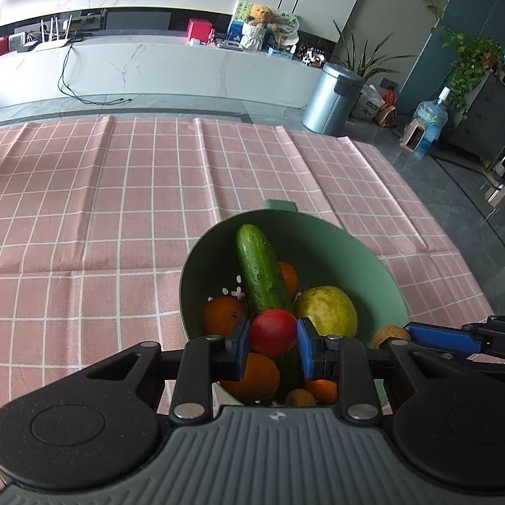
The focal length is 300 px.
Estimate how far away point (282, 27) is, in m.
1.388
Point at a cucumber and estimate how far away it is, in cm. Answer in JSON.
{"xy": [265, 286], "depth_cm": 23.4}
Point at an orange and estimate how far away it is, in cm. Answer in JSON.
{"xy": [221, 312], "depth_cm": 23.7}
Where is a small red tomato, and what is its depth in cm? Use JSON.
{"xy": [274, 329], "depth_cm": 14.9}
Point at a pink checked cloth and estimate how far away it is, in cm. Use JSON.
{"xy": [80, 220], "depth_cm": 28.3}
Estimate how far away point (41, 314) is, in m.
0.207
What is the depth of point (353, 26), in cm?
152.1
